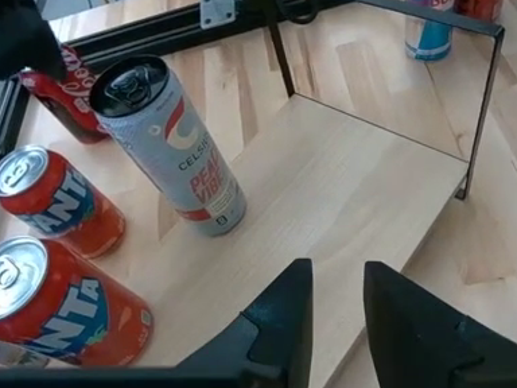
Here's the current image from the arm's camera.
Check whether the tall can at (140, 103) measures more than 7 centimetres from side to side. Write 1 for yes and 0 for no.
0
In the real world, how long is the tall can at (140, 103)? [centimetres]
15.7 centimetres
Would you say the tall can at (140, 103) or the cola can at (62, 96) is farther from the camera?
The cola can
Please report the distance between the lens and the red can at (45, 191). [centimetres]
36.8 centimetres
